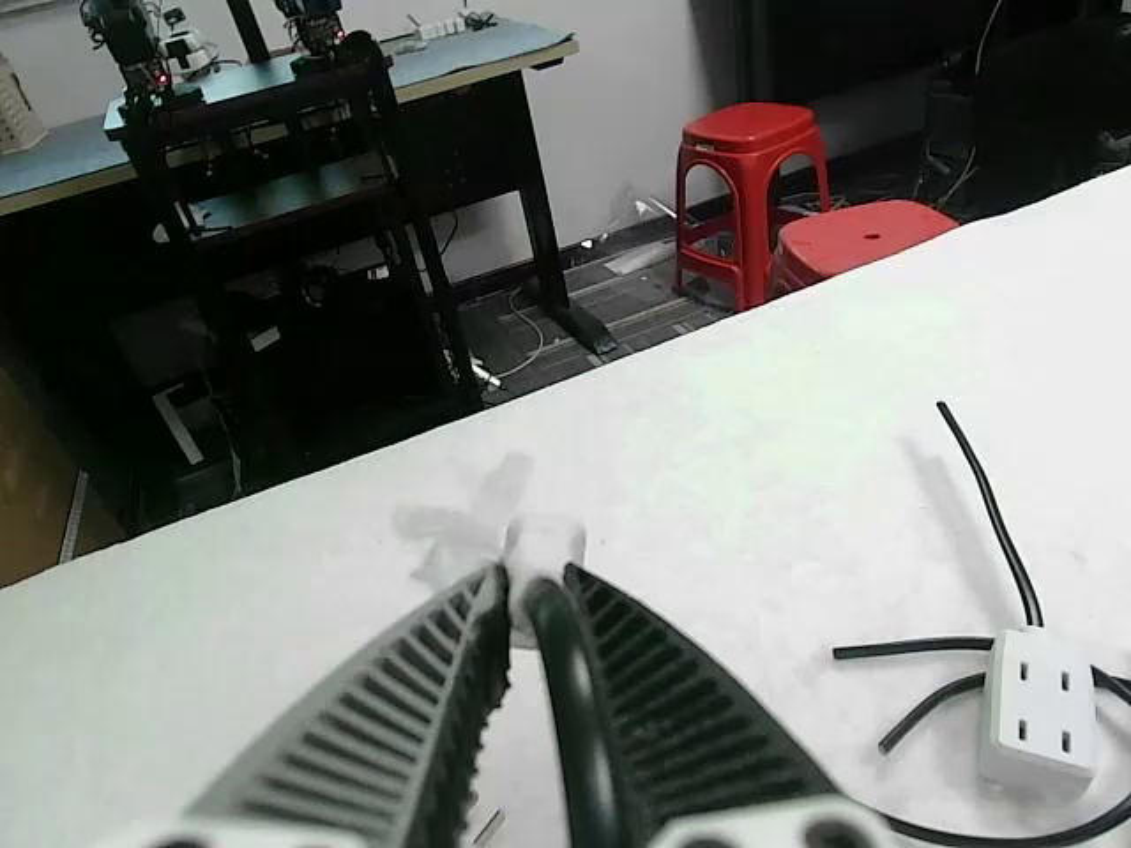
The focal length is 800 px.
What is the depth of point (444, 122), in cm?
134.3
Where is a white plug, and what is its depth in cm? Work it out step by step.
Location: (1038, 707)
Opposite edges: (1037, 628), (1037, 790)
Span in pixels = 790 − 628 = 162 px
Physical span ≈ 5.1 cm
Distance from the camera = focal length × physical span ÷ span in pixels = 800 × 5.1 ÷ 162 = 25.2 cm
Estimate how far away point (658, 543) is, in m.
0.36
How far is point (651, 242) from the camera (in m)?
2.02
